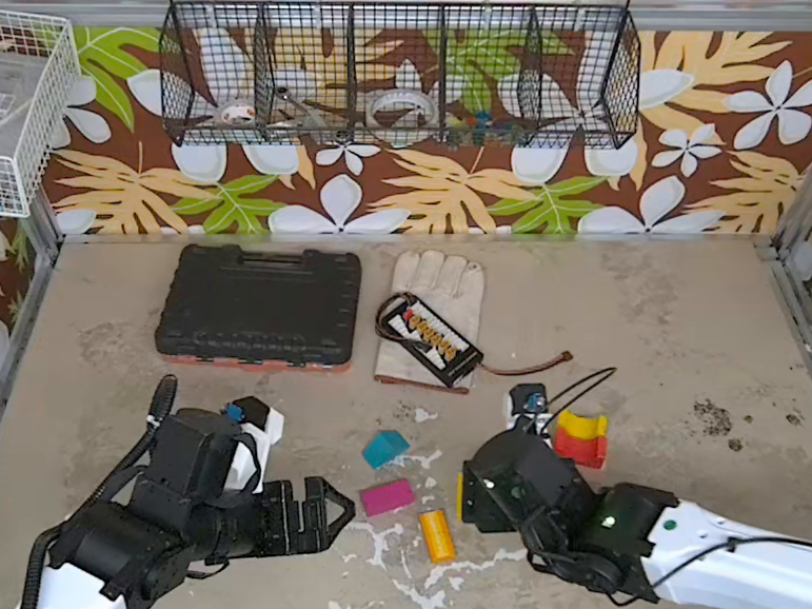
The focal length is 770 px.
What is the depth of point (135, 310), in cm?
114.3
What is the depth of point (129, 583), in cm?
53.0
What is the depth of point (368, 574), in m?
0.893
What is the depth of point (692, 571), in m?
0.545
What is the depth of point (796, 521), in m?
0.945
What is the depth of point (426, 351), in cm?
105.5
